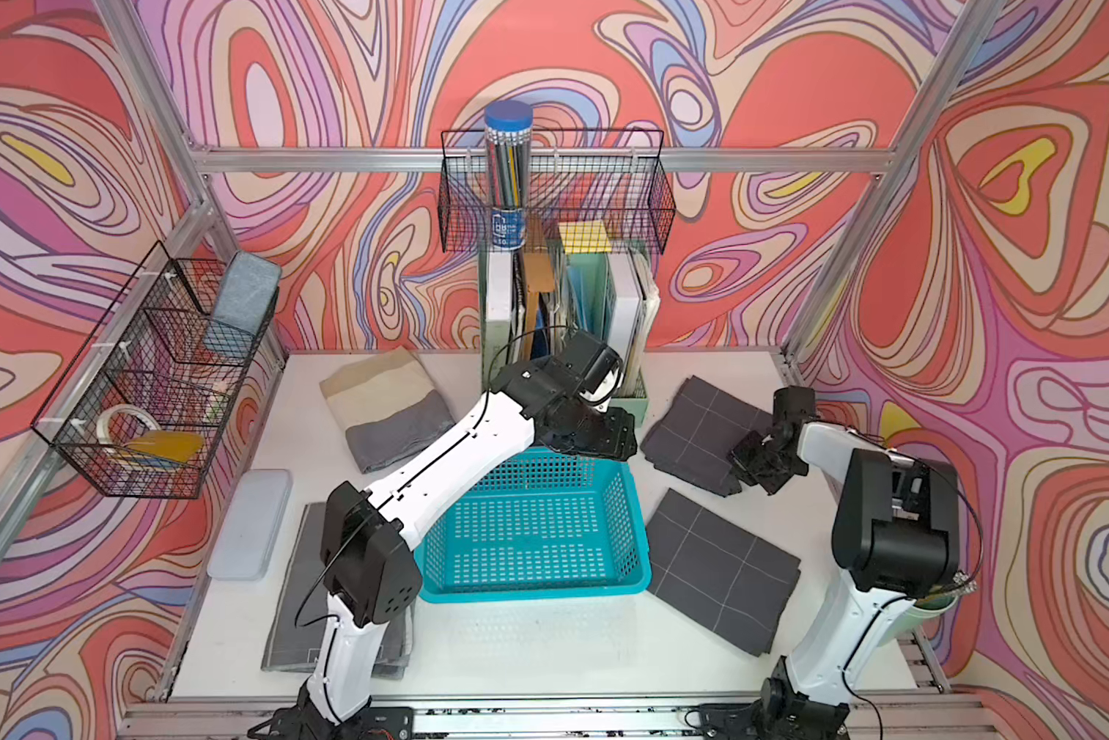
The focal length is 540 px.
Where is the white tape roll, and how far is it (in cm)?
(104, 428), 66.9 cm
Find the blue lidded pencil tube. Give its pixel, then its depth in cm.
(507, 122), 71.9 cm
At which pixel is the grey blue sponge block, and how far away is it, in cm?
(248, 287), 82.2 cm
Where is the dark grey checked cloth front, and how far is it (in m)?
(732, 583), 0.884 m
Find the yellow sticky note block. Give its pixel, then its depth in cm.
(576, 236), 93.1 cm
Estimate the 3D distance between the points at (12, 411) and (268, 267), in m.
0.365
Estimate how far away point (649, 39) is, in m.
0.807
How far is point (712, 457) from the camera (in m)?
1.037
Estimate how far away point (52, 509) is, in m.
0.659
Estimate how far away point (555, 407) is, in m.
0.575
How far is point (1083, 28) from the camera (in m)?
0.627
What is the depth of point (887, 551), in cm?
52.5
